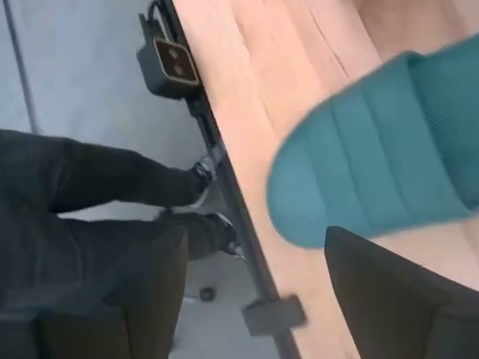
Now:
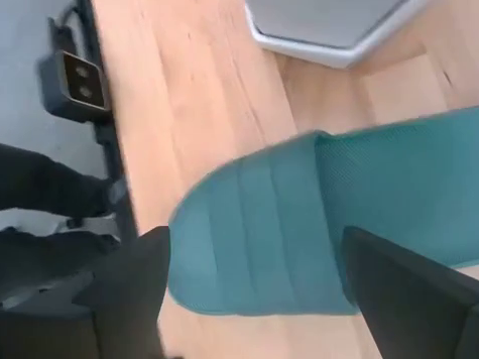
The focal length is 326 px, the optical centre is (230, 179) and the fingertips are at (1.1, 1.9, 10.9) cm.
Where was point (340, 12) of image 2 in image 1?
out of view
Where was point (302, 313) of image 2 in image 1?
[416, 226]
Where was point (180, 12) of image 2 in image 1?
out of view
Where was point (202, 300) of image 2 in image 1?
[310, 233]
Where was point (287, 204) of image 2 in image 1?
[388, 125]
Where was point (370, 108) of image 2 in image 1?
[460, 19]
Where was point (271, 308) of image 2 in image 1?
[384, 226]
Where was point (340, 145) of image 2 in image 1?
[433, 63]
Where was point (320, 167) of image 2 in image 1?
[416, 86]
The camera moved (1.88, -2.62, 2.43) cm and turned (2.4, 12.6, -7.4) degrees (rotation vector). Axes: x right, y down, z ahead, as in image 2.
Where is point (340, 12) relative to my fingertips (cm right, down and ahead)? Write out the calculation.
In image 1: out of view, so can't triangulate
Depth by eye ≈ 16.5 cm
Right of the camera ≈ 5.7 cm
Down from the camera ≈ -8.6 cm
Offset = (right, down, depth) - fingertips = (5.7, -8.6, 16.5) - (1.1, 1.9, 10.9) = (4.6, -10.5, 5.6) cm
Between the fingers? no
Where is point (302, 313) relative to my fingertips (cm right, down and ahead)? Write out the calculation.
In image 1: (416, 226)
Lens distortion: small
With the camera's turn undone = (416, 226) rotated by (-2.4, -12.6, 7.4) degrees = (324, 252)
Shift in y = 252 - 313 = -61 px
Pixels from centre = 252 - 179 = 73 px
Depth = (focal length × move down - pixels from centre × move ahead) / shift = (326 × (-2.62) - 73 × 2.43) / (-61) = (-854.12 - 177.39) / (-61) = -1031.51 / (-61) = 16.9 cm
Right of the camera = (x - centre x) × depth / focal length = (302 - 230) × 16.9 / 326 = 3.7 cm
Down from the camera = (y - centre y) × depth / focal length = (313 - 179) × 16.9 / 326 = 6.9 cm
Offset = (right, down, depth) - fingertips = (3.7, 6.9, 16.9) - (1.1, 1.9, 10.9) = (2.6, 5.0, 6.0) cm
Between the fingers? no
